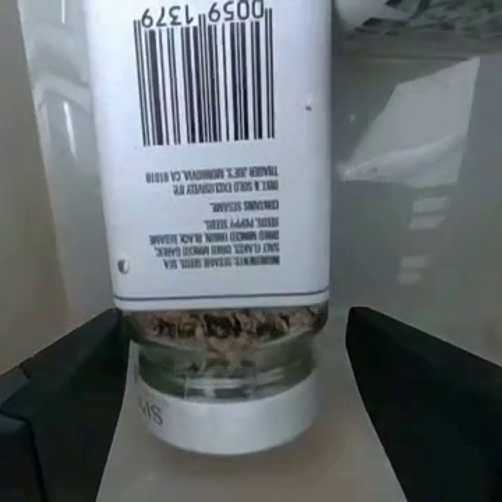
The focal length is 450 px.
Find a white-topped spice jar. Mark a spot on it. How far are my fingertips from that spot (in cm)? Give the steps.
Where the fingertips would meet: pixel (235, 334), depth ≈ 11.0 cm
White-topped spice jar: pixel (218, 154), depth ≈ 8.2 cm
Forward = object depth − fingertip depth = 8.2 − 11.0 = -2.8 cm
Right of the fingertips ≈ -0.6 cm
Down from the fingertips ≈ -3.7 cm
Distance = √(forward² + right² + down²) = √((-2.8)² + (-0.6)² + (-3.7)²) = 4.7 cm
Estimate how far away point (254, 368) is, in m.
0.09
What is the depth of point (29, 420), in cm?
6.0
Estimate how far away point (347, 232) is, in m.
0.12
